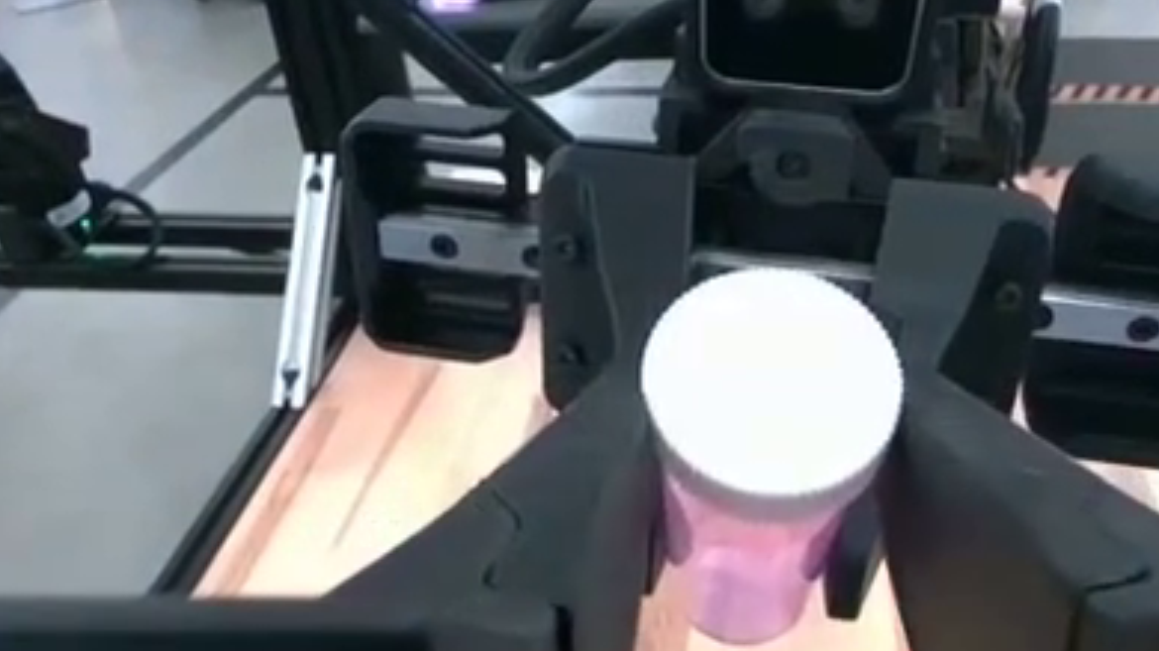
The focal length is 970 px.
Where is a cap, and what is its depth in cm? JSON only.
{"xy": [774, 384], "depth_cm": 9.4}
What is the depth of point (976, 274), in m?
0.163
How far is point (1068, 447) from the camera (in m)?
0.198
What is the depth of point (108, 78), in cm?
328.3
